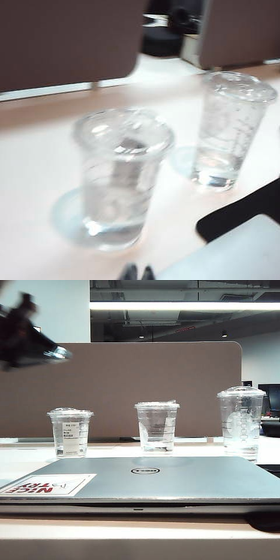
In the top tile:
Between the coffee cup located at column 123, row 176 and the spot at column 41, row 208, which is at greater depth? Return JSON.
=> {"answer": "spot at column 41, row 208"}
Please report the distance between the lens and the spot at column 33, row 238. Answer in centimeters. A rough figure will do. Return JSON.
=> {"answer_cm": 36}
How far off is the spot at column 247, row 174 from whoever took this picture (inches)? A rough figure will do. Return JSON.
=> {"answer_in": 21}
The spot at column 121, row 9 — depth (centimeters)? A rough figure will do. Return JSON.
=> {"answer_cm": 66}
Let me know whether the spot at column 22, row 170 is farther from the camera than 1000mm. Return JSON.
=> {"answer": false}
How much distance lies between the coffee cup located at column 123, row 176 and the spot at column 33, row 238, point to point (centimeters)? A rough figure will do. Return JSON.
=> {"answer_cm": 13}
